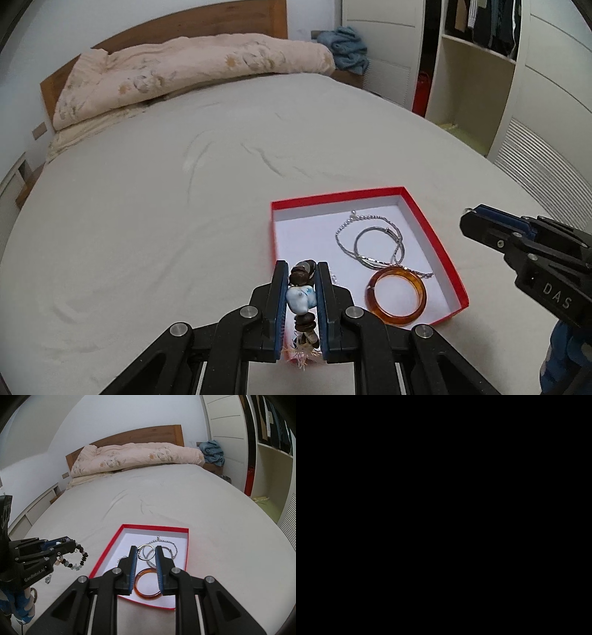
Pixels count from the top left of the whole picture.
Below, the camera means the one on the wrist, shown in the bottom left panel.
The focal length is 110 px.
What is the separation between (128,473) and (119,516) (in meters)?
0.748

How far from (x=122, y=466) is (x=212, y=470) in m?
1.140

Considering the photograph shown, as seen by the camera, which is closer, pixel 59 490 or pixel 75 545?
pixel 75 545

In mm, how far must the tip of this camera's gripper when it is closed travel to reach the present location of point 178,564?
152

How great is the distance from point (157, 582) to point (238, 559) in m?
0.217

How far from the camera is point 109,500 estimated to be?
61.2 cm

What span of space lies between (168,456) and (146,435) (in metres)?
0.596

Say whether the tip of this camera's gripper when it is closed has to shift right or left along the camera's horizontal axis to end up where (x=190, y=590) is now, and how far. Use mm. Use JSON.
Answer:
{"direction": "right", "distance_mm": 26}

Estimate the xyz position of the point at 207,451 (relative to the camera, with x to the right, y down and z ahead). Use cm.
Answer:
(79.5, -89.0, 113.7)

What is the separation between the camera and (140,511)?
0.464 meters

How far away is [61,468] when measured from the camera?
144.7cm

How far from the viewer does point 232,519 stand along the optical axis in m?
0.323

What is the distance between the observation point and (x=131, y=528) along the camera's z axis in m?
0.350

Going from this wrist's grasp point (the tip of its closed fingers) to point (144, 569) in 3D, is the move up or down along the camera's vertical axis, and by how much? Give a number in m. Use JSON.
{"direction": "down", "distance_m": 0.080}

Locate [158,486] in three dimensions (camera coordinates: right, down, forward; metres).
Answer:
(0.070, -0.189, 0.642)

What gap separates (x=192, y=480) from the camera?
0.658 meters

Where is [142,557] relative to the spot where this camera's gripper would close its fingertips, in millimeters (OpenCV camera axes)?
(-12, 62, 149)

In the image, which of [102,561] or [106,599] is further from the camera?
[102,561]

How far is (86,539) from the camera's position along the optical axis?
37.9 cm

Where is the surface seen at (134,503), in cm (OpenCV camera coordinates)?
(-5.7, -7.5, 53.0)

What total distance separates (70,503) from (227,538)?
3.306ft

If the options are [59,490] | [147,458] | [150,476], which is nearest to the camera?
[150,476]

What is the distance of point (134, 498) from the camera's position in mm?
565

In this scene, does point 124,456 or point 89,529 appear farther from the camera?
point 124,456

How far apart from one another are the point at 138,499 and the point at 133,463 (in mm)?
729

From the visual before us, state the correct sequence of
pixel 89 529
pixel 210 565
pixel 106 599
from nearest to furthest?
1. pixel 106 599
2. pixel 210 565
3. pixel 89 529

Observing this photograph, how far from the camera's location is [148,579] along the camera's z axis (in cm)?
22.9
